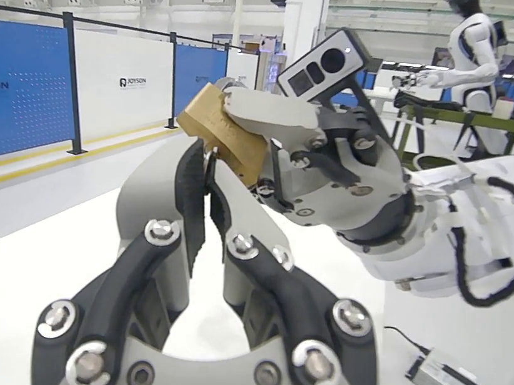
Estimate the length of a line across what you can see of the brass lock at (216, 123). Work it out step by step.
Actual size ≈ 4.4 cm
Edges: (191, 101), (262, 164)
Size in the image = √((262 − 191)² + (164 − 101)²) = 95 px
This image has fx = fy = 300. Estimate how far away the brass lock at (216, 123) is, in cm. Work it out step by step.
Depth = focal length × actual size / size in the image = 300 × 4.4 / 95 = 13.9 cm
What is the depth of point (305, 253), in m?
0.54
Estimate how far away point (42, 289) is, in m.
0.41
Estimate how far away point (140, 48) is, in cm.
309.9
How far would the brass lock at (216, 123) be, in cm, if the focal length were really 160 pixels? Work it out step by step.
Depth = focal length × actual size / size in the image = 160 × 4.4 / 95 = 7.4 cm
